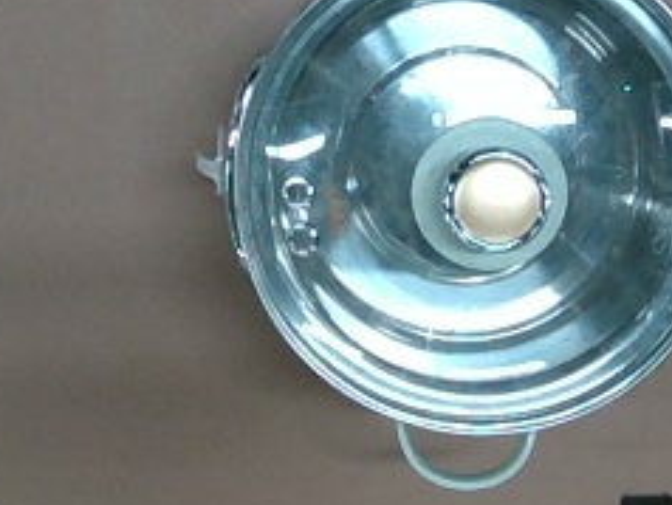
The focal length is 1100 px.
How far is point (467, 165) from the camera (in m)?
0.485
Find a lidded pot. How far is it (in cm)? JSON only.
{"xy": [484, 179], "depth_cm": 48.1}
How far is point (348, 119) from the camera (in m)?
0.592
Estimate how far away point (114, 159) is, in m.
0.650
